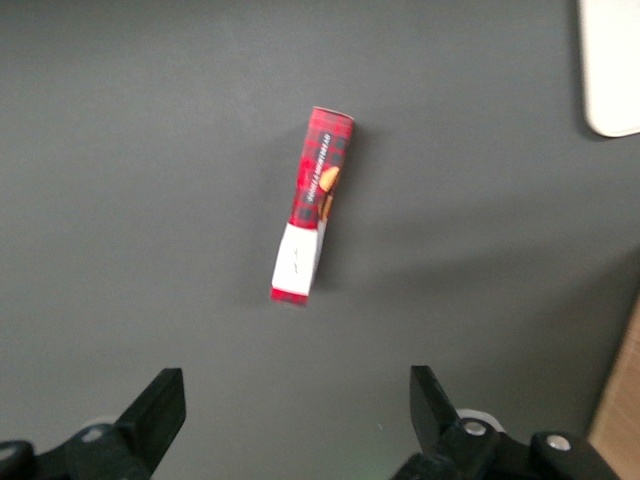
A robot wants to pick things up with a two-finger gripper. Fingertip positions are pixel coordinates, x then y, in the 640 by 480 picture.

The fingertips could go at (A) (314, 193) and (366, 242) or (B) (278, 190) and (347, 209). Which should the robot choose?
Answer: B

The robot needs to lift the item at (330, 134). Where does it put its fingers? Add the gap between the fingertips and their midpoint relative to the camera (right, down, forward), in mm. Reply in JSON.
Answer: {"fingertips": [[284, 202], [338, 216]], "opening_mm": 60, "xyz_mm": [-12, -39, 423]}

